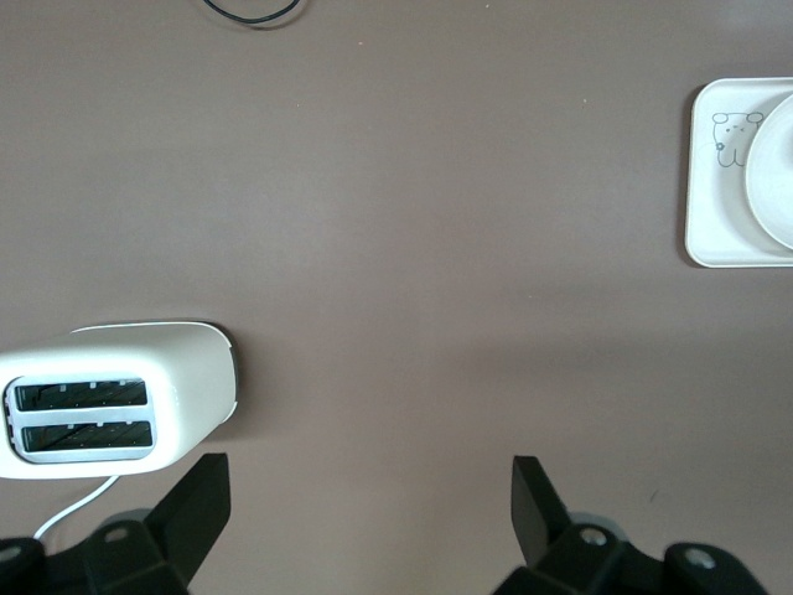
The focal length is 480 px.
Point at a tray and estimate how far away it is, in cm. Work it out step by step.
Location: (725, 236)
Opposite edges: (739, 79), (739, 267)
Apparent span = 267 - 79 = 188 px
True span ~ 22.1 cm
Depth = focal length * true span / apparent span = 480 * 22.1 / 188 = 56.4 cm
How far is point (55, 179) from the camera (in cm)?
58.7
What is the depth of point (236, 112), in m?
0.576
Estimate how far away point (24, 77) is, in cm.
57.4
